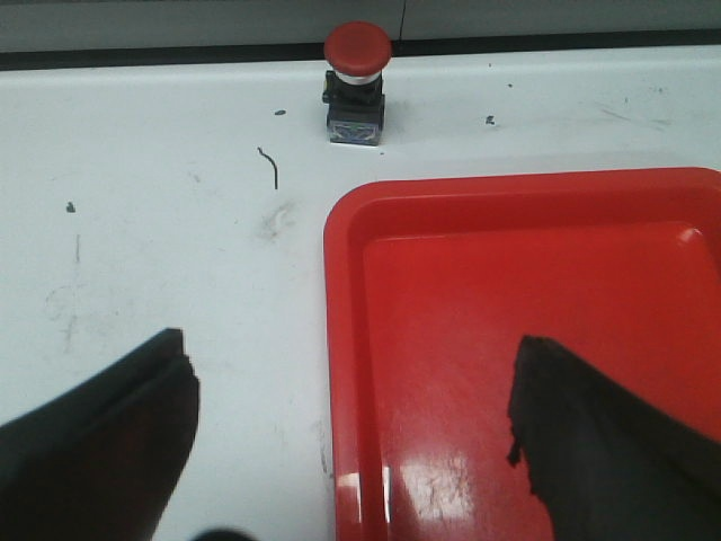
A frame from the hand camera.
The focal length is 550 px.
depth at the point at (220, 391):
30.1 centimetres
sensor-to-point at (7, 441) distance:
6.9 centimetres
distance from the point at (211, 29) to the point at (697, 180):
32.9 centimetres
